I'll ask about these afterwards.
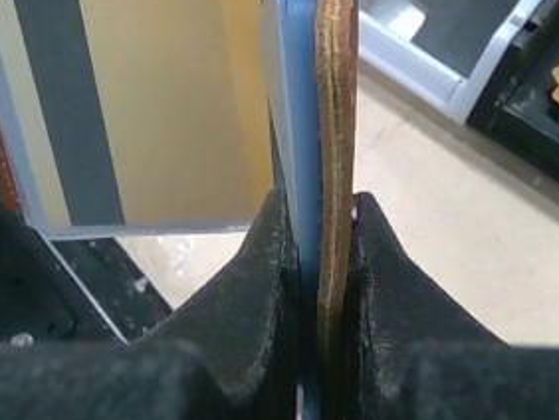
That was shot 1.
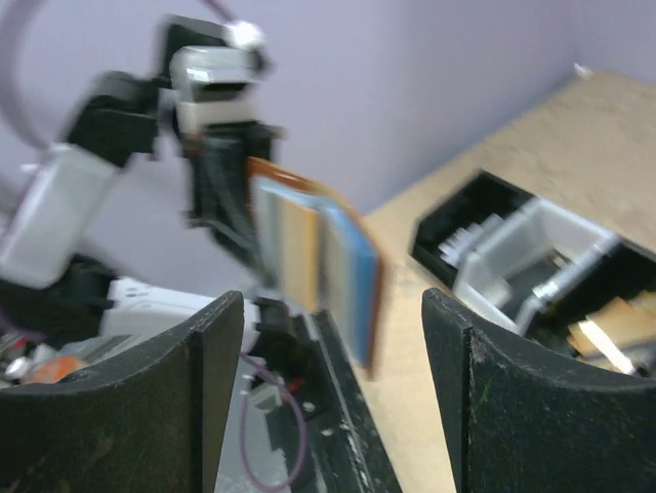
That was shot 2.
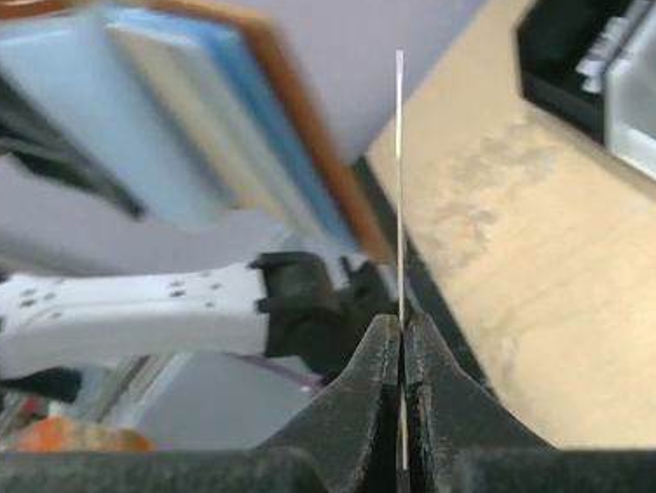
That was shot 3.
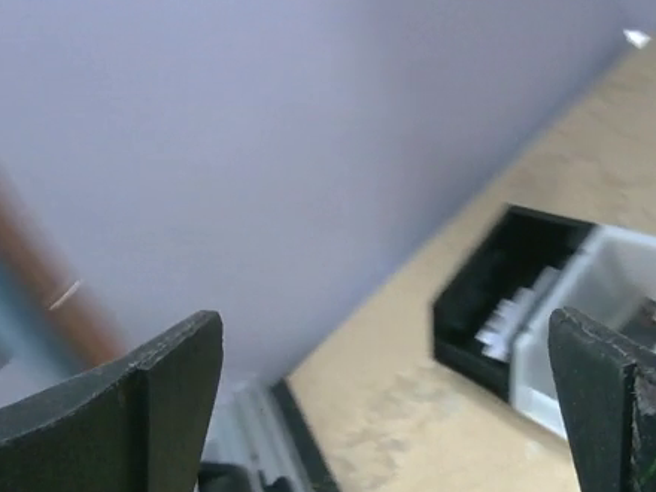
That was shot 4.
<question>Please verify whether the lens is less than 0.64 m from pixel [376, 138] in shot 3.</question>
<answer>nope</answer>
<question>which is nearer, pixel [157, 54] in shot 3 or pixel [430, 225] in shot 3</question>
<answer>pixel [157, 54] in shot 3</answer>
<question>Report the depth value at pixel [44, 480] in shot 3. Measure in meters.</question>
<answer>0.036</answer>
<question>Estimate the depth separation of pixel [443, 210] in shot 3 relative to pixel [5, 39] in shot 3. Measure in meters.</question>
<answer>0.415</answer>
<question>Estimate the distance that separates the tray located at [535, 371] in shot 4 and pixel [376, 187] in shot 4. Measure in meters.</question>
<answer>0.366</answer>
